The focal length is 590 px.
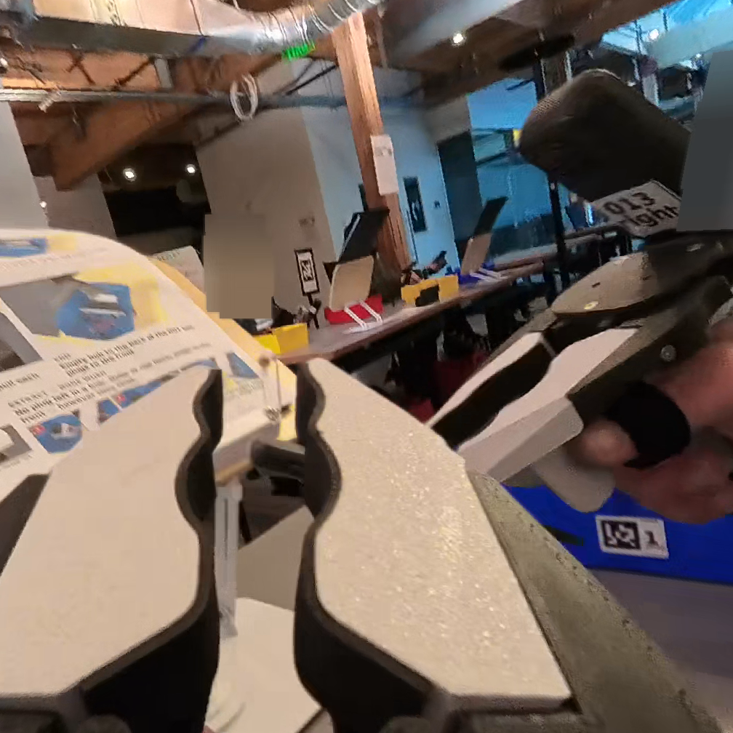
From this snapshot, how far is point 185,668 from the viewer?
6.5cm

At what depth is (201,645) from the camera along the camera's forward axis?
0.214 feet

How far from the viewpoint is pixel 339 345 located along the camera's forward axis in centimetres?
258.1

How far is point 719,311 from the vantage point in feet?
0.830

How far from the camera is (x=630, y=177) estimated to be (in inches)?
10.63

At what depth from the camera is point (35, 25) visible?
297.7cm

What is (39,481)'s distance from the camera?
3.25 inches

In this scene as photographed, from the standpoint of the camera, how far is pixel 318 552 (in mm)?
77

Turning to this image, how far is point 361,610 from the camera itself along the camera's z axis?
70 mm
